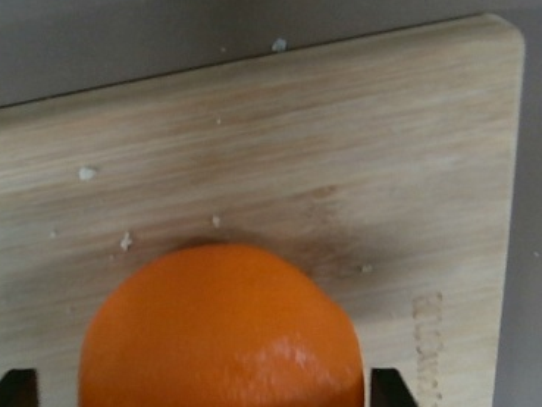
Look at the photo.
Does the camera see the orange @ (222,372) from a shorter distance than the cutting board @ (207,188)?
[A] No [B] Yes
B
Camera distance of the spot at (59,343)?
[A] 35.9 centimetres [B] 25.2 centimetres [C] 12.5 centimetres [D] 17.7 centimetres
D
I'd like to know the distance between the spot at (53,406) and the orange @ (222,372).
[A] 10.0 centimetres [B] 16.0 centimetres
A
In three-dimensional space, how far apart are the spot at (179,363) and the cutting board @ (207,188)?
[A] 6.9 centimetres [B] 2.2 centimetres [C] 3.2 centimetres [D] 4.7 centimetres
D
How far is the spot at (376,362) from the spot at (59,343)?
[A] 6.4 centimetres [B] 2.3 centimetres [C] 3.9 centimetres [D] 10.6 centimetres
D
Depth ordering question: the spot at (53,406) in front of the spot at (179,363) relative to the camera?
[A] No [B] Yes
A
Quick one: the spot at (138,196) or the spot at (376,362), which is farther out from the camera?
[A] the spot at (376,362) [B] the spot at (138,196)
A
Is the spot at (251,124) nearer than 9 centimetres to the camera or not?
[A] No [B] Yes
A
